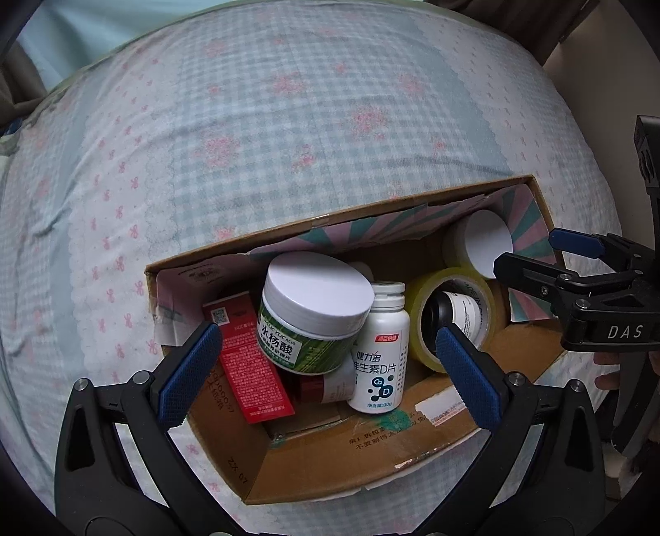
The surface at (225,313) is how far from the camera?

6.9 in

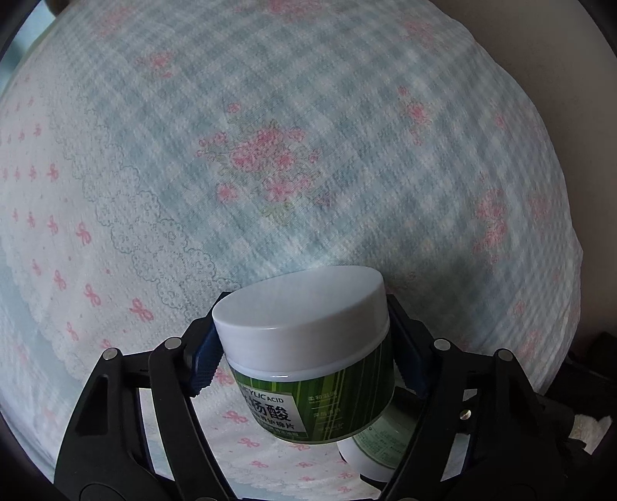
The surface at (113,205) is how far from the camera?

5.7 in

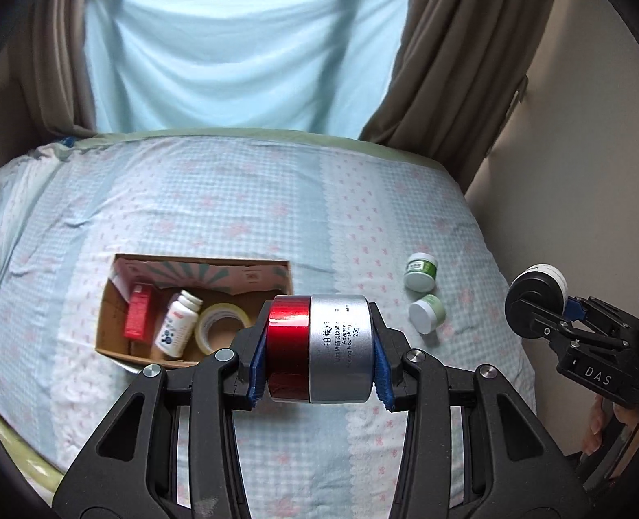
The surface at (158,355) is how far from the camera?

13.6 in

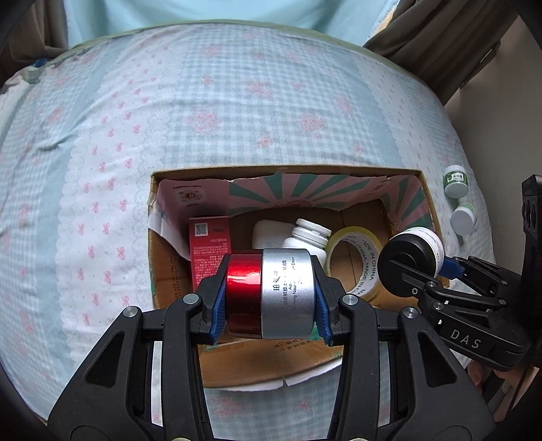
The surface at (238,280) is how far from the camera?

3.6 in

